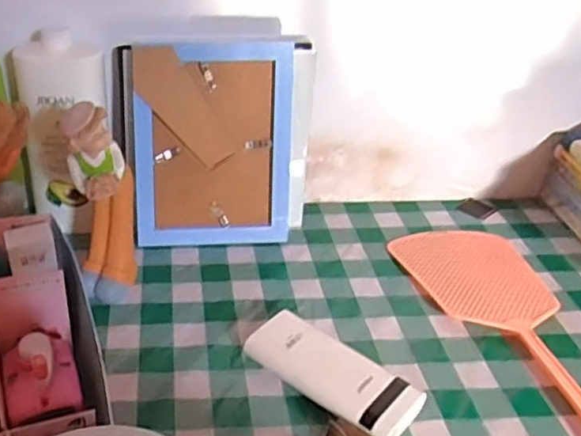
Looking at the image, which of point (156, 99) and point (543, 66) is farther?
point (543, 66)

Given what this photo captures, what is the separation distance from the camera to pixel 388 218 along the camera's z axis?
761 mm

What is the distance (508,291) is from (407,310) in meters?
0.102

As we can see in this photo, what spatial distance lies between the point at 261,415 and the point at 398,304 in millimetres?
199

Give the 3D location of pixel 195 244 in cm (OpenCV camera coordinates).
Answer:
(-10.5, 2.9, 68.1)

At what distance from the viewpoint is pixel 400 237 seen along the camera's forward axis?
718 mm

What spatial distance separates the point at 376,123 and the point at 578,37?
8.85 inches

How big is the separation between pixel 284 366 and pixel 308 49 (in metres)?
0.321

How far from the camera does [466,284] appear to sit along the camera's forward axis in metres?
0.665

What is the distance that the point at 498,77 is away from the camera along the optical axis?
2.419 feet

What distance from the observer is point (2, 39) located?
62.2cm

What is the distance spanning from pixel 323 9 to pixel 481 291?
1.067ft

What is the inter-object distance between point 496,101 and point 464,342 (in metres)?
0.302

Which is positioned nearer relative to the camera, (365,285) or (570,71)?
(365,285)

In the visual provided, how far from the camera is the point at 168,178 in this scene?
25.83 inches

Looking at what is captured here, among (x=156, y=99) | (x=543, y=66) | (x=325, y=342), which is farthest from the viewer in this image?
(x=543, y=66)

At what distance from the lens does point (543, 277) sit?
0.686 m

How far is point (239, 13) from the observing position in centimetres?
63.6

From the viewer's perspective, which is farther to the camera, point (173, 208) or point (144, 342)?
point (173, 208)

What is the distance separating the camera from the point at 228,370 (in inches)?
21.19

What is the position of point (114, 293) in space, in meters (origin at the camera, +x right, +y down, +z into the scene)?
(-0.172, 0.075, 0.594)

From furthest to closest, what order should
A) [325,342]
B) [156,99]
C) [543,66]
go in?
[543,66] > [156,99] > [325,342]

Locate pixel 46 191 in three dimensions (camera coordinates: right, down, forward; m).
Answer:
(-0.265, -0.029, 0.647)
